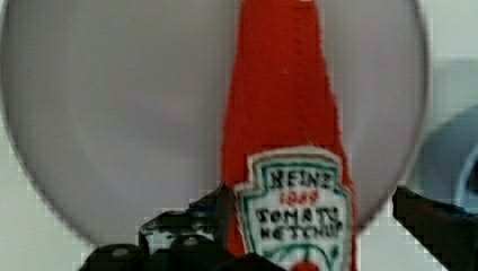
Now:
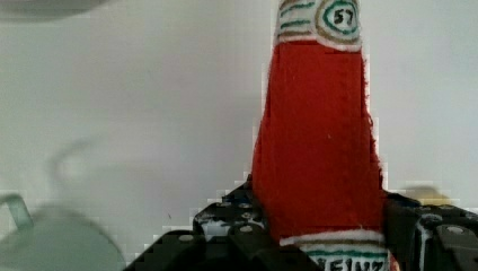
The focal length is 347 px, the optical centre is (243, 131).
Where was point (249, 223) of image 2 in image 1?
on the gripper
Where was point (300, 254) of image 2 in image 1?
on the gripper
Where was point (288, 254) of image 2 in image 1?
on the gripper
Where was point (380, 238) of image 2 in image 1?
moved
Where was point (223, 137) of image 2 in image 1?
out of view
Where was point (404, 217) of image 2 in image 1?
on the gripper
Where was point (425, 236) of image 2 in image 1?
on the gripper
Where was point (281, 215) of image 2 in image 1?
moved
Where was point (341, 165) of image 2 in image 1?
moved
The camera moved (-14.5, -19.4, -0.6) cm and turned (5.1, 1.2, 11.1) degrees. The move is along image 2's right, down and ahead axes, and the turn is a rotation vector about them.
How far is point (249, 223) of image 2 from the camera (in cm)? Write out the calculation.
Same point in image 1: it moves with the camera, so can't triangulate
Depth ≈ 11.4 cm
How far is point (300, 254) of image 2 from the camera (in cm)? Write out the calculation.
Same point in image 1: it moves with the camera, so can't triangulate
Depth ≈ 8.8 cm
